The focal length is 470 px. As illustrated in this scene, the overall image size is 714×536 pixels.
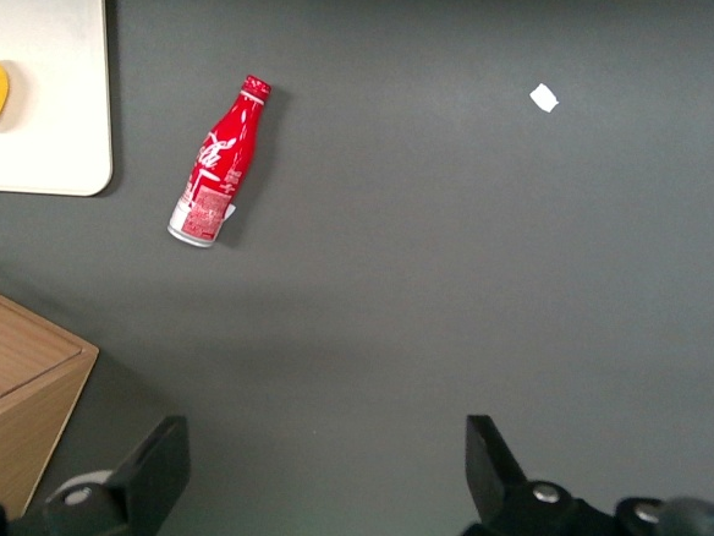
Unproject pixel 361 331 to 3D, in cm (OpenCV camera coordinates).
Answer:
(0.5, 7.5, 56.4)

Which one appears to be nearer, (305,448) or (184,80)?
(184,80)

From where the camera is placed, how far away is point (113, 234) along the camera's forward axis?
1.820ft

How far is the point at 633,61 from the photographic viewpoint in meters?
0.492

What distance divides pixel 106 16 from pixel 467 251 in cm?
47.7

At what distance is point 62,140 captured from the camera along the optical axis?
0.530 meters

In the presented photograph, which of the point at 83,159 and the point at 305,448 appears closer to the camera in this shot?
the point at 83,159

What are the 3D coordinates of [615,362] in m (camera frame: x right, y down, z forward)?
(0.305, 0.112, 0.557)

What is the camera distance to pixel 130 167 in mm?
538

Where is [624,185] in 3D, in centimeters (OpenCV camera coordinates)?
(29.4, -9.1, 51.7)

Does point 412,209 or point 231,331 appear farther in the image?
point 231,331

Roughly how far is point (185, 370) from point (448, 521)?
1.276 feet

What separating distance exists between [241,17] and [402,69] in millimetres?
183

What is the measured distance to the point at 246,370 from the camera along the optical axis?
58.1 centimetres

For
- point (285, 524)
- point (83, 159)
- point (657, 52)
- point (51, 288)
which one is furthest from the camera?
point (285, 524)

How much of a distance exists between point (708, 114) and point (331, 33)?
41.0 centimetres

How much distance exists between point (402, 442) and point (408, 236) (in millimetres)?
259

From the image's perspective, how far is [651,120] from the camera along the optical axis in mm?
502

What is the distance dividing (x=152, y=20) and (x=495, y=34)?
37.1 centimetres

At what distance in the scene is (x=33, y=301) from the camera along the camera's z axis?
1.890 feet

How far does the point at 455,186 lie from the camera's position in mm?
525

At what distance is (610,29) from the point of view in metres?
0.487

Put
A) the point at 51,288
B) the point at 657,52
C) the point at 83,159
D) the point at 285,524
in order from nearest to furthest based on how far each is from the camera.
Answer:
the point at 657,52, the point at 83,159, the point at 51,288, the point at 285,524
